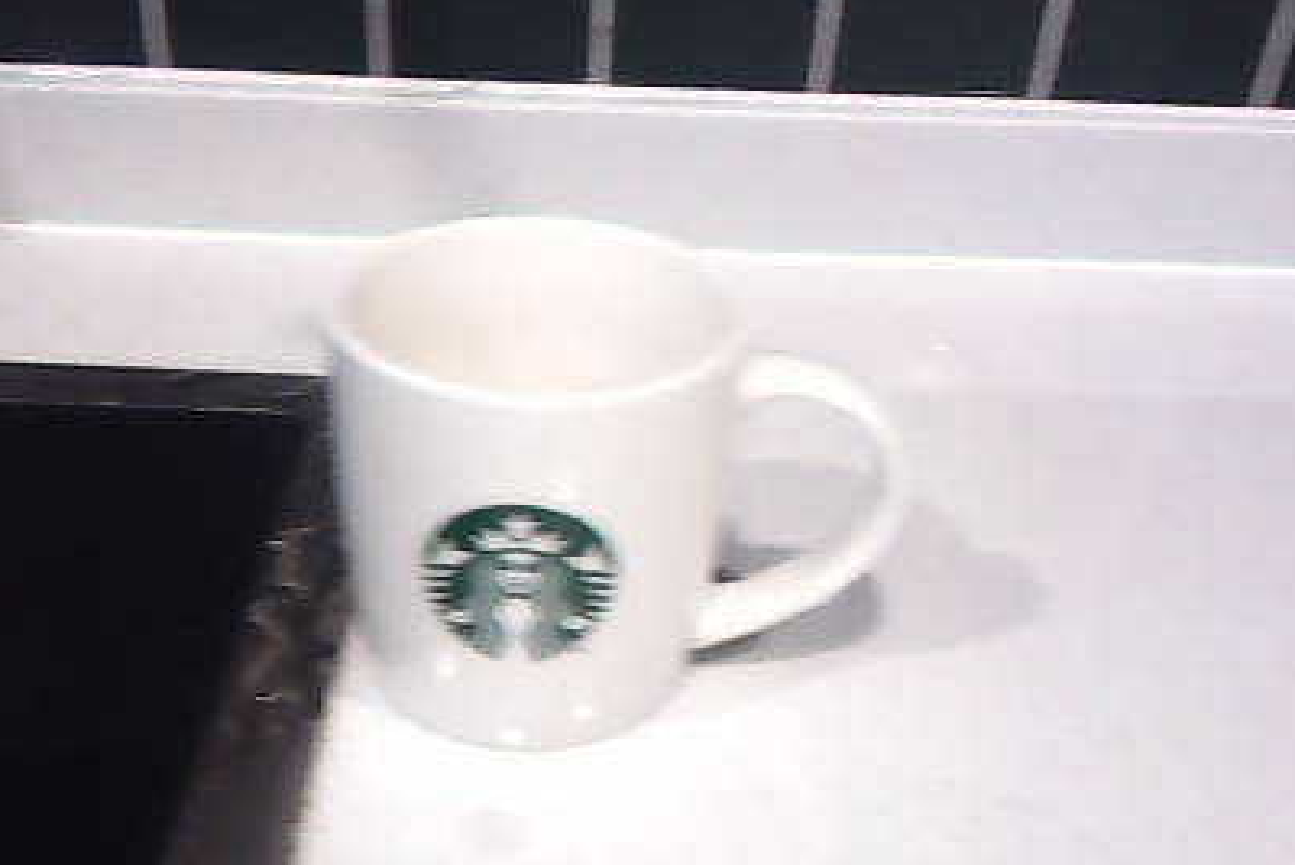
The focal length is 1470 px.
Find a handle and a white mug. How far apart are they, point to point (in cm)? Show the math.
Handle: at (810, 578), depth ~ 33.3 cm
White mug: at (500, 643), depth ~ 30.6 cm
Difference across the image ~ 7.1 cm
Depth difference = 33.3 - 30.6 = 2.7 cm
Total distance = sqrt(difference across the image**2 + depth difference**2) = sqrt(7.1**2 + 2.7**2) = 7.6 cm
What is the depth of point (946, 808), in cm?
31.7
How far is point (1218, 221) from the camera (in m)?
0.53
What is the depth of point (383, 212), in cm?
54.0
